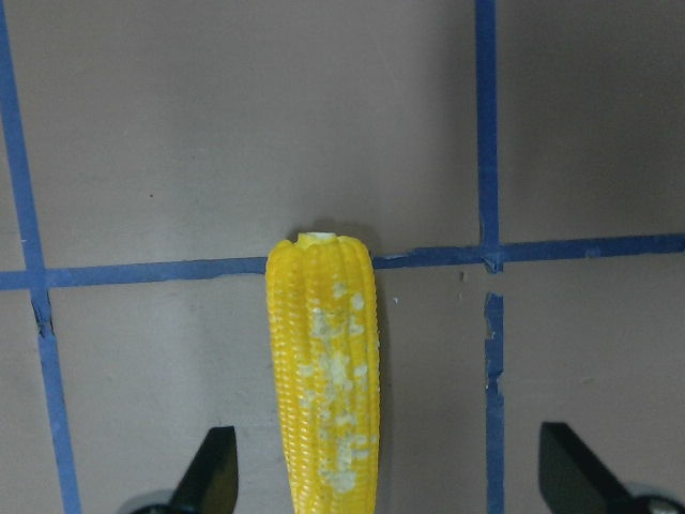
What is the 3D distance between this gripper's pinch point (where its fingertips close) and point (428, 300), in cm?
11.4

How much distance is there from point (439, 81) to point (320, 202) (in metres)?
0.084

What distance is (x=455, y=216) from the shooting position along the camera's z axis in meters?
0.257

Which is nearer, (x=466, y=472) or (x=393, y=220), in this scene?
(x=393, y=220)

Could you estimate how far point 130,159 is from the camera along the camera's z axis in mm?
252

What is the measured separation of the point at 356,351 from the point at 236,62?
152 millimetres

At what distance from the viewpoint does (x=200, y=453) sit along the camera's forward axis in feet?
0.423

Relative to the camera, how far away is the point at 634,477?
0.920 ft

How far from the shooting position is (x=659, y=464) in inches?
10.98

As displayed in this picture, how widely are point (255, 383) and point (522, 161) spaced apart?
7.24 inches

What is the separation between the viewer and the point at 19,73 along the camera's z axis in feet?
0.804

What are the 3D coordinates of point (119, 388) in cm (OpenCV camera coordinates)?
(-12.4, 7.1, 27.2)

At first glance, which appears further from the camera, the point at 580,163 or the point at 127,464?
the point at 127,464

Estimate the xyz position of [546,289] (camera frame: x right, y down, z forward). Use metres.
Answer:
(0.106, 0.016, 0.263)

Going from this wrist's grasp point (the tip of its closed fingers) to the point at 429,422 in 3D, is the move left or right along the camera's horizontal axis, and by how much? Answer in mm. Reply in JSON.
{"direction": "right", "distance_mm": 34}

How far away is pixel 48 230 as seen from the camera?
0.846ft

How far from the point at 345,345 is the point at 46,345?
16.8 centimetres

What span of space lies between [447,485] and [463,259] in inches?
5.12

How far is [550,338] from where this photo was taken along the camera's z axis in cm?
26.7

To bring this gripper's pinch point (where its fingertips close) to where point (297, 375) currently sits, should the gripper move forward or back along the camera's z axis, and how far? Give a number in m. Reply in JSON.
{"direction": "forward", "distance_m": 0.065}

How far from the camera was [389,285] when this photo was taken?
263 mm

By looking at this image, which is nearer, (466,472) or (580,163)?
(580,163)

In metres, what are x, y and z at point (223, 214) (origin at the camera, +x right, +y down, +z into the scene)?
(-0.063, -0.023, 0.257)

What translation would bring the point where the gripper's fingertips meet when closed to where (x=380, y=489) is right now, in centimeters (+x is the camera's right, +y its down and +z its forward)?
(0.8, 7.4, 12.2)

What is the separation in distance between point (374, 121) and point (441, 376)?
0.460 ft
